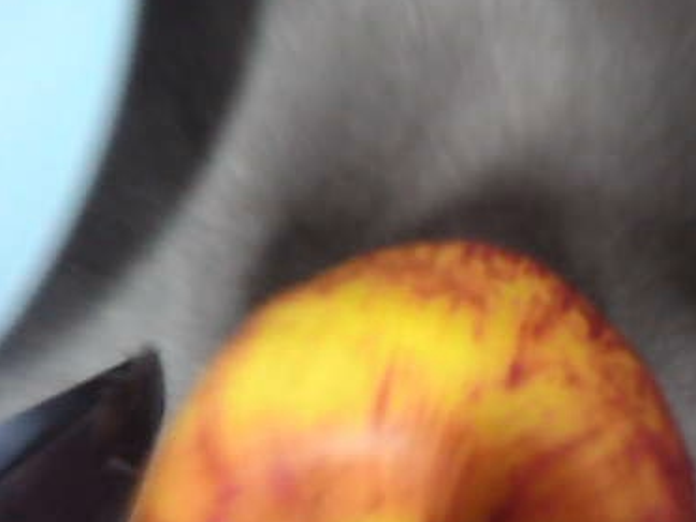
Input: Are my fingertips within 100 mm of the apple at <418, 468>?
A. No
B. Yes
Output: B
